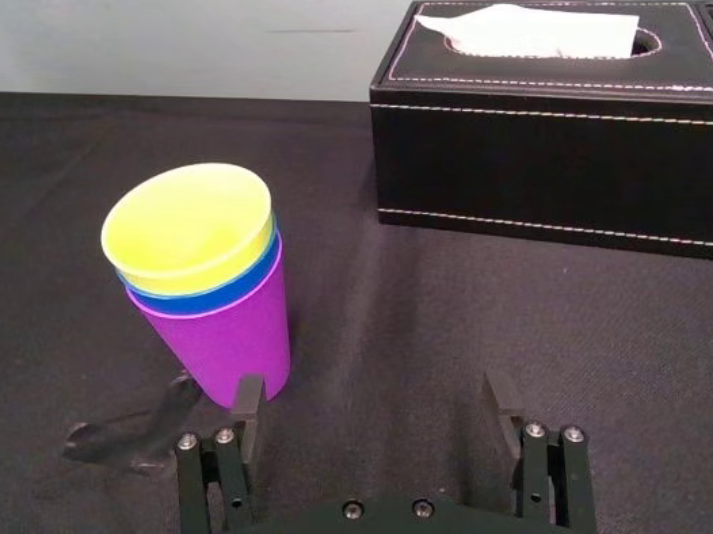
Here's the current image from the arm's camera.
| the purple cup camera distance | 209 millimetres |
| length (the white tissue) | 108 millimetres |
| the tissue box depth estimate | 257 millimetres |
| the white tissue distance from lens | 299 millimetres |
